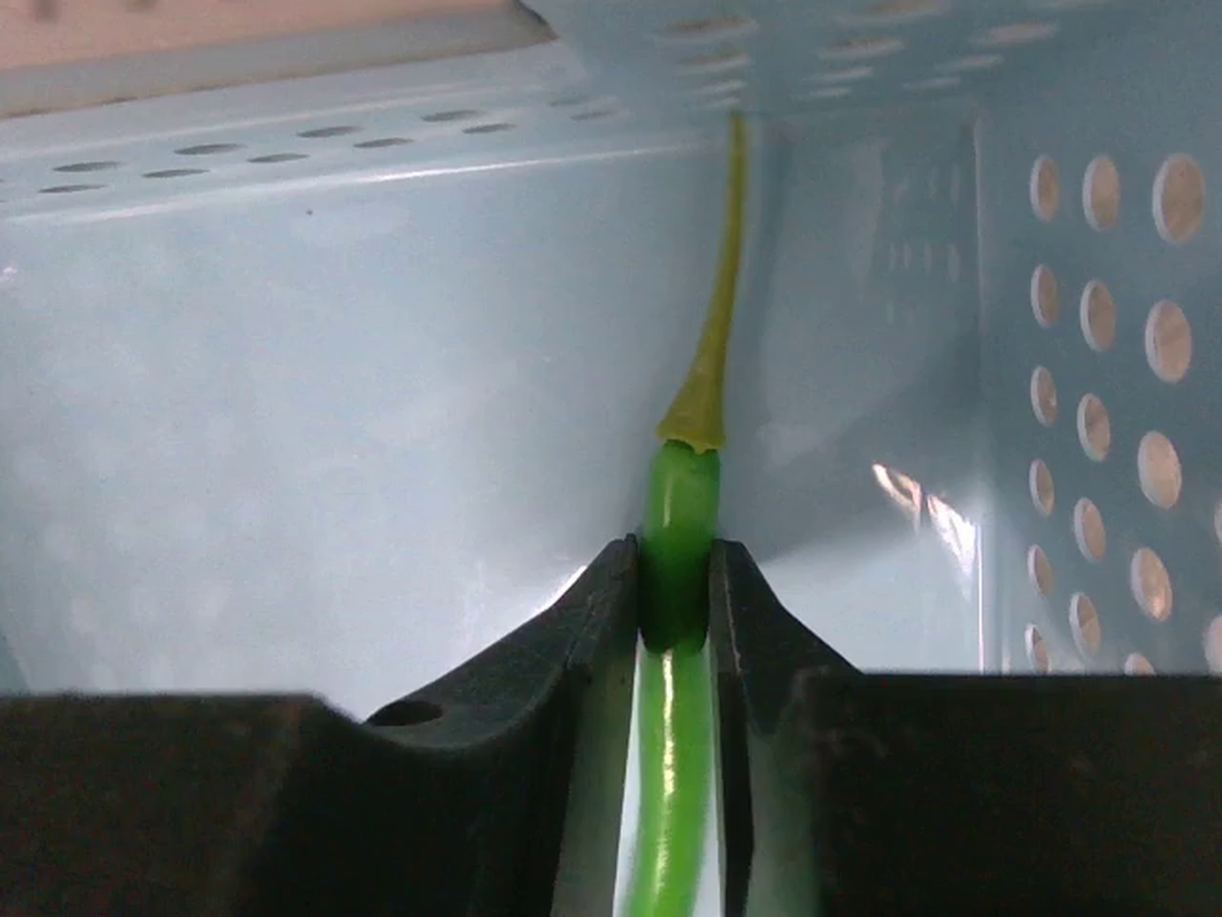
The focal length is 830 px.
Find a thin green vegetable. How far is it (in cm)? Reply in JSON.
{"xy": [686, 469], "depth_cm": 14.1}
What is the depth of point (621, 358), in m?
0.142
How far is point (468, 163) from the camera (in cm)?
13.1
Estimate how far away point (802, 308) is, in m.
0.138
